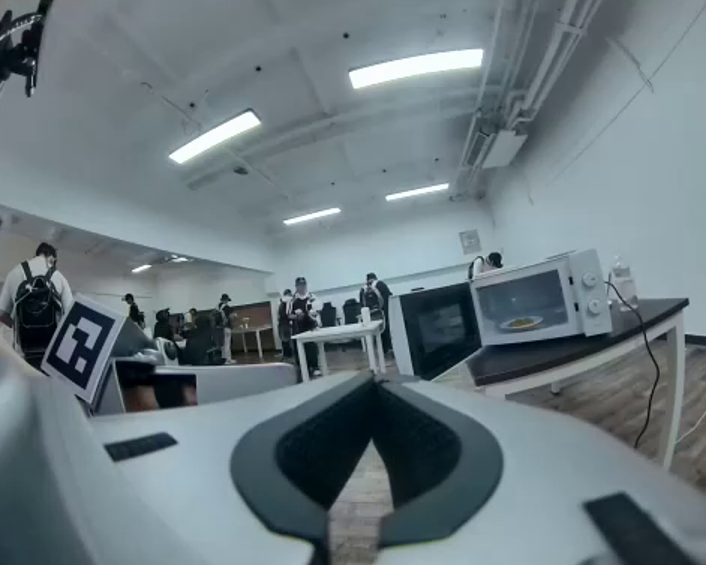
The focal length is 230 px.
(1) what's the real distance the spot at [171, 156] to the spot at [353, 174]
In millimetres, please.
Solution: Straight line: 2984 mm.
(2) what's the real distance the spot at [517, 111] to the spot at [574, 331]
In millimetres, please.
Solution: Straight line: 2895 mm.
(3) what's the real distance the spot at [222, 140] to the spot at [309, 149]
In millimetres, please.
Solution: Straight line: 1563 mm.
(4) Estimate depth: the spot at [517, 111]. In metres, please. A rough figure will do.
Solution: Somewhere near 1.84 m.
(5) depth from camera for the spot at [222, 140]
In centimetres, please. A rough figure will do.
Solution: Looks like 193 cm.
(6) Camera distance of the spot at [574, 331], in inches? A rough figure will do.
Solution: Looks like 19 in.
